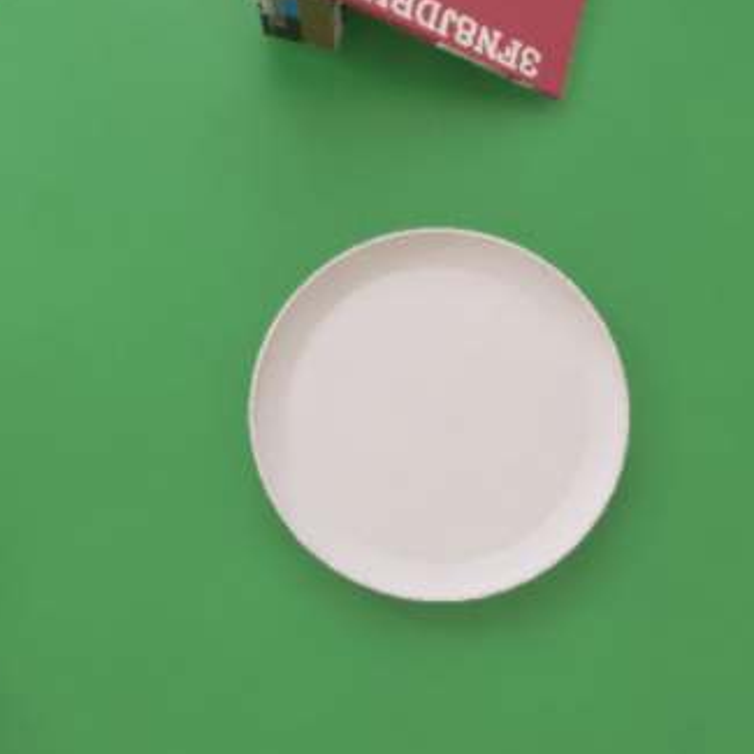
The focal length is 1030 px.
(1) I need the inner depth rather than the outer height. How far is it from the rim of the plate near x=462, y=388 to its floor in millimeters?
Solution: 7
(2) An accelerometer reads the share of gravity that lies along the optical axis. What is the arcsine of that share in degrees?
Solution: 78
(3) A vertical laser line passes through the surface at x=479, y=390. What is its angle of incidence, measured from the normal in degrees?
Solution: 0
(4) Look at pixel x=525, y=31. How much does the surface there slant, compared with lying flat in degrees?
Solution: 23
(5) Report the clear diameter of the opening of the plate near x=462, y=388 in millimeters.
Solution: 137
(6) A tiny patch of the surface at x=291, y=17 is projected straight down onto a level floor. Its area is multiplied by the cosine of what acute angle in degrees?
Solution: 90
